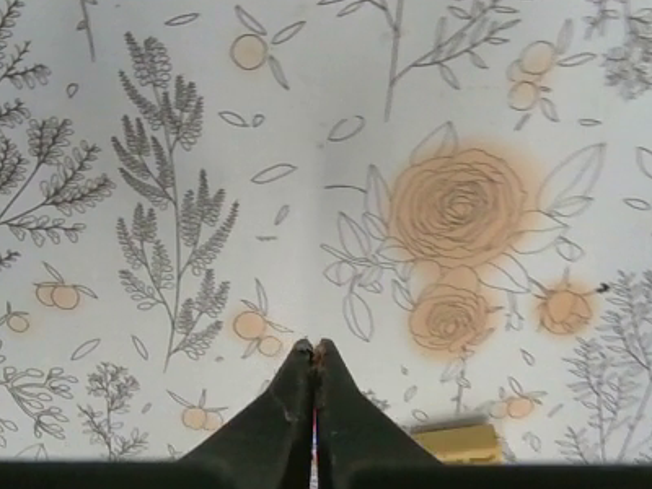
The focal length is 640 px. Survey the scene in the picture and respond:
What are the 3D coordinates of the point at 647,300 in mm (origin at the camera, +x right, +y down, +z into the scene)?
(109, 19, 216)

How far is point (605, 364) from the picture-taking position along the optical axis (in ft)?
0.75

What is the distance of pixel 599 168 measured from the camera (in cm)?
19.1

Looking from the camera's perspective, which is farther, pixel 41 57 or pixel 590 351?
pixel 590 351

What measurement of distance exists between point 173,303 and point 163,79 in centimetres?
7.3

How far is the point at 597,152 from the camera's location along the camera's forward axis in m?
0.19

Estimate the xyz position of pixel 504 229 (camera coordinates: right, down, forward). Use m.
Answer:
(0.055, -0.005, 0.200)

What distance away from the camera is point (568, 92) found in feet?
0.59

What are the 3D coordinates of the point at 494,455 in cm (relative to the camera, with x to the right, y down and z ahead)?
(6.3, 7.9, 23.7)

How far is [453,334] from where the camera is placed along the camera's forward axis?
21.9 cm

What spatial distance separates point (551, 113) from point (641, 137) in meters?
0.03

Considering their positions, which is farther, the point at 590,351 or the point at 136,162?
the point at 590,351

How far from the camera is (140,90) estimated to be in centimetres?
17.3

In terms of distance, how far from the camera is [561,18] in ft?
0.55

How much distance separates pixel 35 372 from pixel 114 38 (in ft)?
0.40

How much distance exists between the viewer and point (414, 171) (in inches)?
7.43

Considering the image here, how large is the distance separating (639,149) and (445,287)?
71 millimetres

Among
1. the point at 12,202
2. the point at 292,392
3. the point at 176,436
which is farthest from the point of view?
the point at 176,436

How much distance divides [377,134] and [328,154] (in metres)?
0.01

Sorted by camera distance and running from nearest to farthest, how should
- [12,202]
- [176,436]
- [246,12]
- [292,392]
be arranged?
[292,392]
[246,12]
[12,202]
[176,436]

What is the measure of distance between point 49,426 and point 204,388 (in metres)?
0.06

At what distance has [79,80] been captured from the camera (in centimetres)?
17.1

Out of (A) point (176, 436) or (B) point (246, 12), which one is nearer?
(B) point (246, 12)
